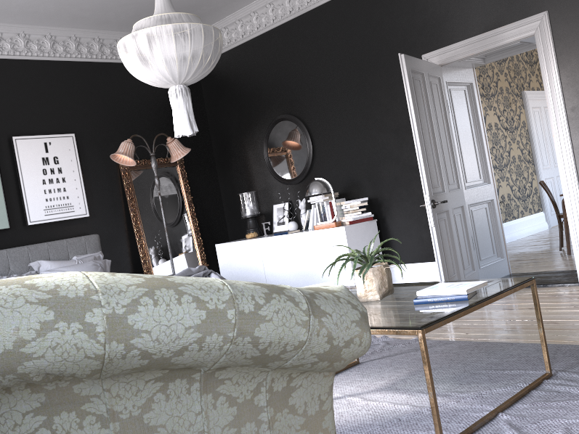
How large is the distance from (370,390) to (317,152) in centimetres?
456

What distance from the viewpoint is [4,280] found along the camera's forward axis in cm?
130

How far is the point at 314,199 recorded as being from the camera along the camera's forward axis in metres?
7.70

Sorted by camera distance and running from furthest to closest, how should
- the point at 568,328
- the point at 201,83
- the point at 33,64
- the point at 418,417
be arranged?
the point at 201,83 → the point at 33,64 → the point at 568,328 → the point at 418,417

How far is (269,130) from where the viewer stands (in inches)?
338

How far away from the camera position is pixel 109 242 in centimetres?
833

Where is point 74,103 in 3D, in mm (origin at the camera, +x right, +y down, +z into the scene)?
(-2715, -1438, 8217)

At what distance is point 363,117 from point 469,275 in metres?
2.25

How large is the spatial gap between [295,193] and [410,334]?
225 inches

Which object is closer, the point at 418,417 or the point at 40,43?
the point at 418,417

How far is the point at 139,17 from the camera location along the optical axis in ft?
26.9

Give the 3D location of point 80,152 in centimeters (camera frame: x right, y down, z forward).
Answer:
(-263, -81, 820)

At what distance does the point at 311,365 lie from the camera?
1649mm

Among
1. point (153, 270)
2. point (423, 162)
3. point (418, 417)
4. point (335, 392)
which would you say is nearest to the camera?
point (418, 417)

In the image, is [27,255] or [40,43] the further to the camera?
[40,43]

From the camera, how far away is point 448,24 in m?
6.48

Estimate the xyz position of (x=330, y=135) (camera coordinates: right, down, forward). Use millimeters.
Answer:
(499, -1002, 7866)

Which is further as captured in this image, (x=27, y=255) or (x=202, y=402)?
(x=27, y=255)

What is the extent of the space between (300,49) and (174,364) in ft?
23.2

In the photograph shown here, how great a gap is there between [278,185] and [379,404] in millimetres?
5322

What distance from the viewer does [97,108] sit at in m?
8.43

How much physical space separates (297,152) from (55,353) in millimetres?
7164

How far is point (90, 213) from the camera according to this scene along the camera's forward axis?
26.9ft
